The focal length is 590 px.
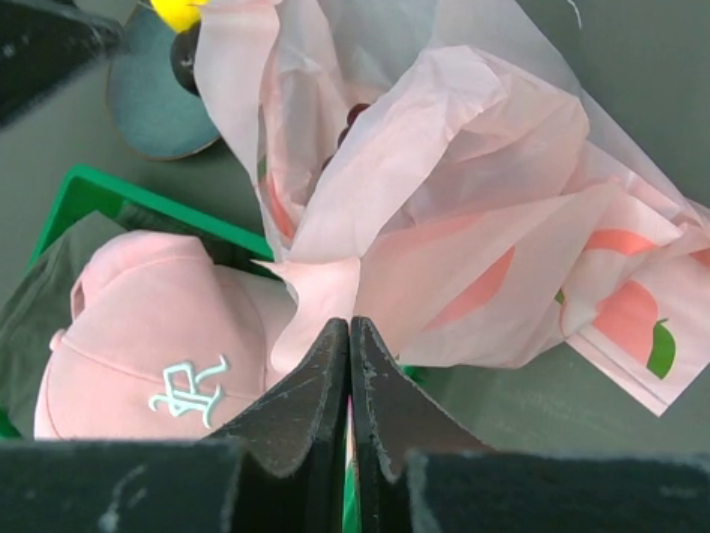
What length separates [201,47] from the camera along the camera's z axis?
371 mm

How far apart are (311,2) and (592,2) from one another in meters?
0.194

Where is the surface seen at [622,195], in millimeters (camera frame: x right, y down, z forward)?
(126, -33, 272)

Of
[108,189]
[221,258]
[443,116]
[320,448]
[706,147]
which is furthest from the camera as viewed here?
[108,189]

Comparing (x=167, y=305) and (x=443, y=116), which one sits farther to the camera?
(x=167, y=305)

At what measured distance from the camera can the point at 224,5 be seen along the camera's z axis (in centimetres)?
36.1

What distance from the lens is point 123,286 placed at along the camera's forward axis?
373 millimetres

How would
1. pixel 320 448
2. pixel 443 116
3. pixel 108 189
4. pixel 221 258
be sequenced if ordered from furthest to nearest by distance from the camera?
pixel 108 189
pixel 221 258
pixel 443 116
pixel 320 448

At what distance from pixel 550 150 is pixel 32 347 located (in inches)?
18.20

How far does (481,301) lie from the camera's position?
0.858ft

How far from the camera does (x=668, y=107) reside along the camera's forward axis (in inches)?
14.12

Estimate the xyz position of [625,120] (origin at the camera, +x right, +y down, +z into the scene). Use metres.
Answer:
(0.173, -0.093, 0.369)

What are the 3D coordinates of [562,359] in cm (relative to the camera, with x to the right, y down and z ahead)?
(12.7, 5.7, 36.0)

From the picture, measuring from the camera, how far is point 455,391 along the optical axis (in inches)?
15.24

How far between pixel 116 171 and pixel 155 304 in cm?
27.6

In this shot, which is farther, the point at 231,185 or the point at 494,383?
the point at 231,185

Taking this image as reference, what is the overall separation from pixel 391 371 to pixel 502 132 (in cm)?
12.8

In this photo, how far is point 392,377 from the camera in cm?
10.3

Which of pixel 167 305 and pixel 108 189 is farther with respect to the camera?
pixel 108 189

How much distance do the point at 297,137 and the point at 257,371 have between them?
0.499 ft

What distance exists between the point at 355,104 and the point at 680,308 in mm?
240

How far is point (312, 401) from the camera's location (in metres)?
0.092

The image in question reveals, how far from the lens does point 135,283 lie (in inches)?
14.61
